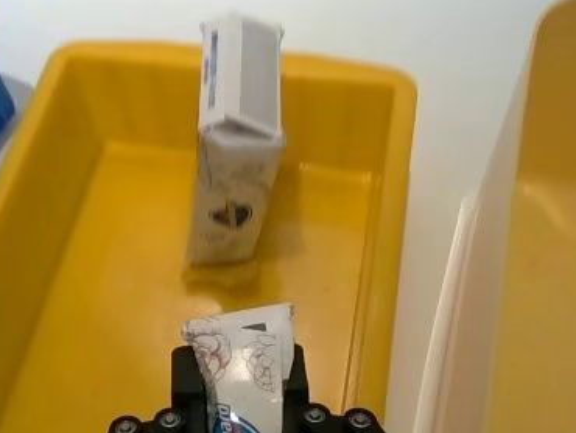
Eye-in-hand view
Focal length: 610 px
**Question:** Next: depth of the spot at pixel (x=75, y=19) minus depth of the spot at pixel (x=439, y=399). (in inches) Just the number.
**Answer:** 5.0

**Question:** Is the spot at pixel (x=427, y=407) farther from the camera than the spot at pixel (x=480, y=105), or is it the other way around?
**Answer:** spot at pixel (x=480, y=105)

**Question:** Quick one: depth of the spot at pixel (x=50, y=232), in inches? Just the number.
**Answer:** 11.7

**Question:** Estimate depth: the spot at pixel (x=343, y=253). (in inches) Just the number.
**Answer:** 12.9

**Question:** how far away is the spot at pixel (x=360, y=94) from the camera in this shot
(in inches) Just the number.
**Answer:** 12.0

